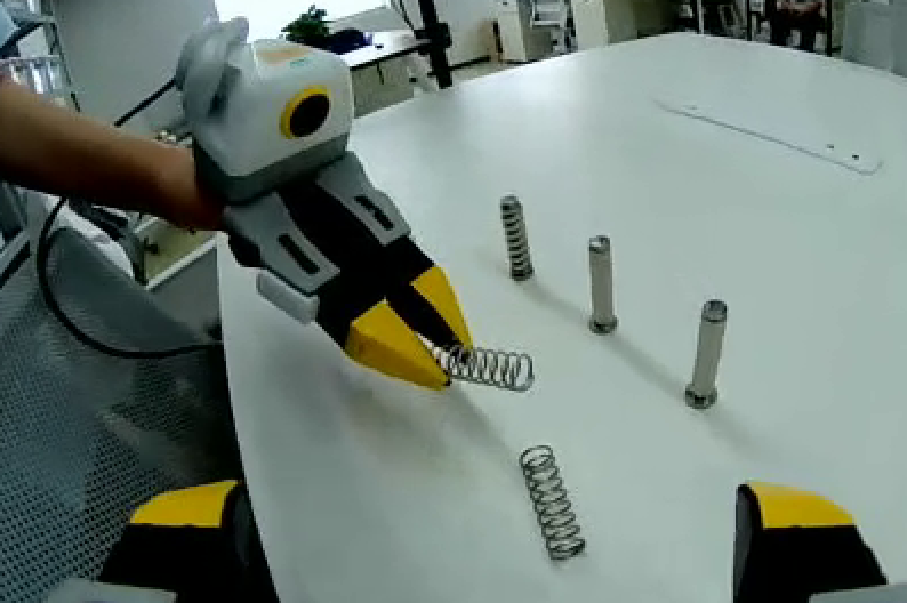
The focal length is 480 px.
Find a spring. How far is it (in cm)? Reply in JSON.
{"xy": [469, 364], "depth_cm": 20.9}
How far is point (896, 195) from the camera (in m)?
0.332
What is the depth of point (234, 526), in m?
0.081
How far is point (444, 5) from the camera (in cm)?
429.3
